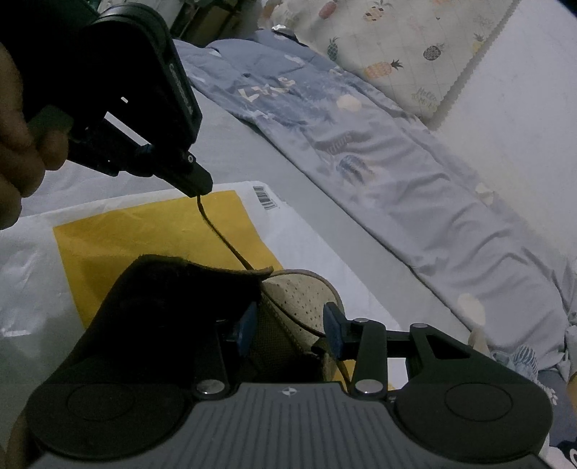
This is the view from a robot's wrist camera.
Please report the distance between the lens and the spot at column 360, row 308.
Approx. 11.3 inches.
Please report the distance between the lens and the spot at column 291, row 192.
Approx. 16.7 inches.
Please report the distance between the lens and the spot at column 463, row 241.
Approx. 24.2 inches.
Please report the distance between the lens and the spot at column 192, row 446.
Approx. 1.4 inches.
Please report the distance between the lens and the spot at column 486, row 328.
Approx. 19.5 inches.
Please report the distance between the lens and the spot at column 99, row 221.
Approx. 6.9 inches.
